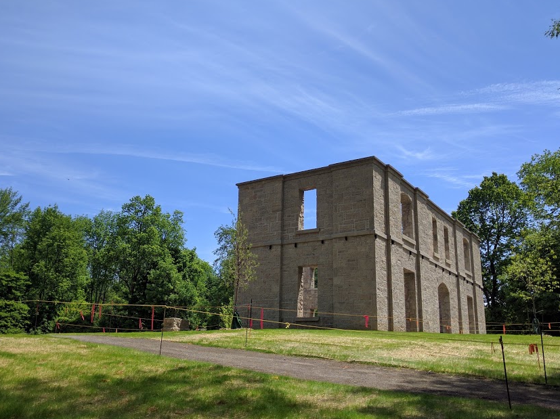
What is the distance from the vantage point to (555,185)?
22.3 m

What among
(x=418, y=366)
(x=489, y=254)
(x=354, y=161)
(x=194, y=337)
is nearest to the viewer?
(x=418, y=366)

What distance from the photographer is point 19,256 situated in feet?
148

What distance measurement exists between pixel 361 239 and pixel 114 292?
3633cm

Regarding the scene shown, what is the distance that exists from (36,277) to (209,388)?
131ft

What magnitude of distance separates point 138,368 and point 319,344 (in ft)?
26.0

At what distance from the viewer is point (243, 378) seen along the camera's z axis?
8.81 metres

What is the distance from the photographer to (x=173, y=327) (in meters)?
23.6

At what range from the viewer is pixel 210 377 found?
877 centimetres

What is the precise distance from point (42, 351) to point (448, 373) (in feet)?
30.7

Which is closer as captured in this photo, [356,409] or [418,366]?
[356,409]

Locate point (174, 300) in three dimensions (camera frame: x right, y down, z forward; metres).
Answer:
(-8.71, 7.55, 39.93)

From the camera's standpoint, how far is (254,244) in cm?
3095

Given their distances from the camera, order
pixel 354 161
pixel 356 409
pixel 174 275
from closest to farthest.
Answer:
pixel 356 409 → pixel 354 161 → pixel 174 275

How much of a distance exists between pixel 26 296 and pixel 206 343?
31475mm

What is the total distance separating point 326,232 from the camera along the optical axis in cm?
2901

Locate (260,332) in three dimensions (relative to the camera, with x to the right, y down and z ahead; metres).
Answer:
(-0.86, 5.32, 21.14)

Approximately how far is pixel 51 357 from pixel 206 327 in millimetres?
26840

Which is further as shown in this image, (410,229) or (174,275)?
(174,275)

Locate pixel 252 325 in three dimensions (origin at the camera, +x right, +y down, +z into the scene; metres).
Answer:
(-1.62, 6.74, 28.31)

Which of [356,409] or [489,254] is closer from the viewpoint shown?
[356,409]

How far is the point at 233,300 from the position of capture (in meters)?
30.2

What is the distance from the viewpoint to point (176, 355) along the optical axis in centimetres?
1199
